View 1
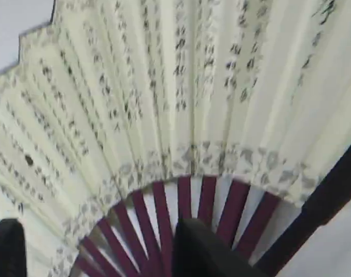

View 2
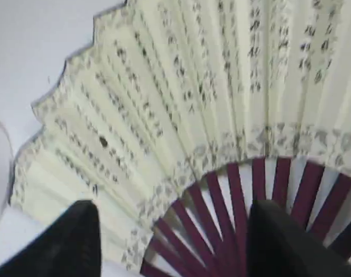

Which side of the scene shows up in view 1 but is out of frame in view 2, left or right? right
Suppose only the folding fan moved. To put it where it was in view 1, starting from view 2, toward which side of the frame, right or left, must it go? left
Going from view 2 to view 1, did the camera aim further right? yes
